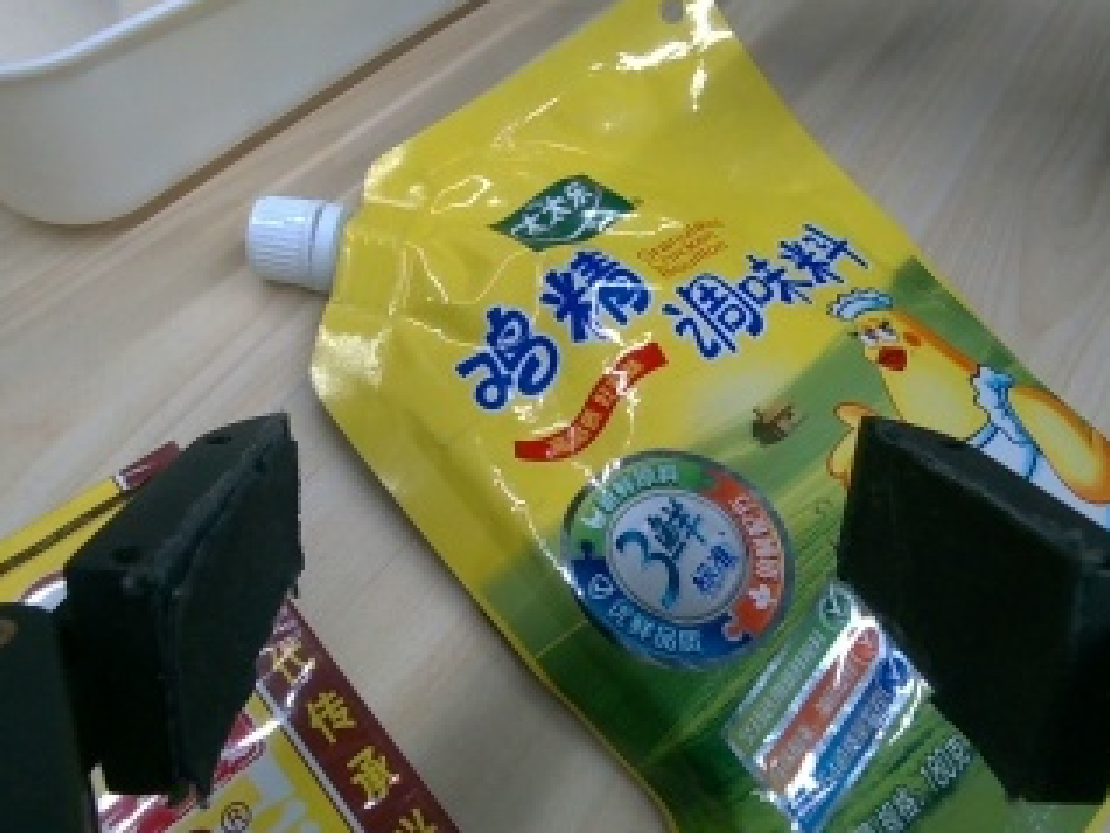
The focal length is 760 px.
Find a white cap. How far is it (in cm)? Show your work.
Location: (295, 225)
Edge pixels: (247, 227), (338, 250)
Size in the image = sqrt((338 - 247)^2 + (250 - 227)^2) = 94 px
Physical size: about 2.2 cm
Distance = focal length * physical size / size in the image = 760 * 2.2 / 94 = 17.8 cm
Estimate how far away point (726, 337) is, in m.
0.165
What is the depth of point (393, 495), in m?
0.155
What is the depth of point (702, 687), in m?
0.130
